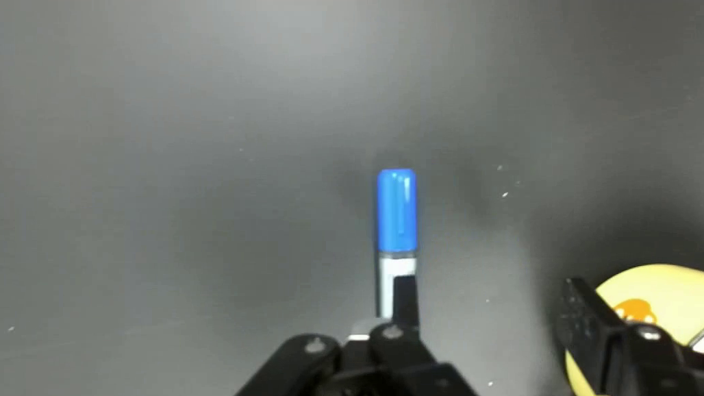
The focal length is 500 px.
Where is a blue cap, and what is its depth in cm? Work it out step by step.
Position in the image: (396, 180)
Endpoints: (396, 169), (398, 252)
Size in the image = √((398 − 396)² + (252 − 169)²) = 83 px
Real size ≈ 3.8 cm
Depth = focal length × real size ÷ size in the image = 500 × 3.8 ÷ 83 = 22.9 cm
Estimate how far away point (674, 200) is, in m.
0.25
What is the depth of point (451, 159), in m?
0.24
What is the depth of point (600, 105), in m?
0.24
